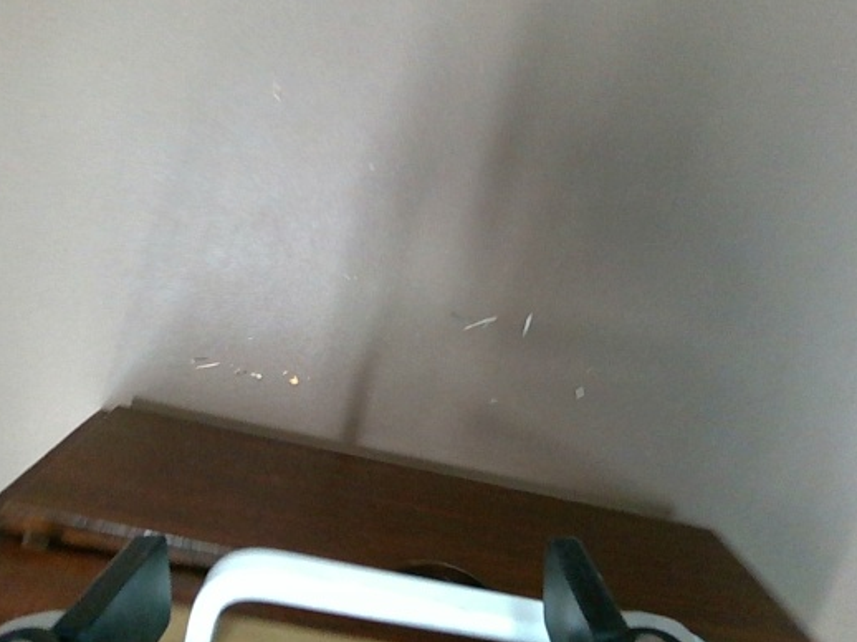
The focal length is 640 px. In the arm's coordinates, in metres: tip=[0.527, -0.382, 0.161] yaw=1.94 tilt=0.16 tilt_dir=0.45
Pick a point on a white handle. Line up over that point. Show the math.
White handle: at (359, 594)
Spot straight below the gripper: (372, 354)
Error right in the picture ≈ 0.000 m
Error up in the picture ≈ -0.022 m
Picture right, in the arm's axes = (cos(yaw), sin(yaw)) = (cos(1.94), sin(1.94)) = (-0.361, 0.933)
Picture up, in the arm's axes = (-sin(yaw), cos(yaw)) = (-0.933, -0.361)
Move = error right × picture right + error up × picture up = 0.000 × (-0.361, 0.933) + (-0.022) × (-0.933, -0.361) = (0.021, 0.008) m
Target = tip + move = (0.527, -0.382) + (0.021, 0.008) = (0.548, -0.374) m
Distance to move = √(0.021² + 0.008²) = 0.022 m
Lined up to begin with (within 0.02 m)? 0.022 ≥ 0.02, so no
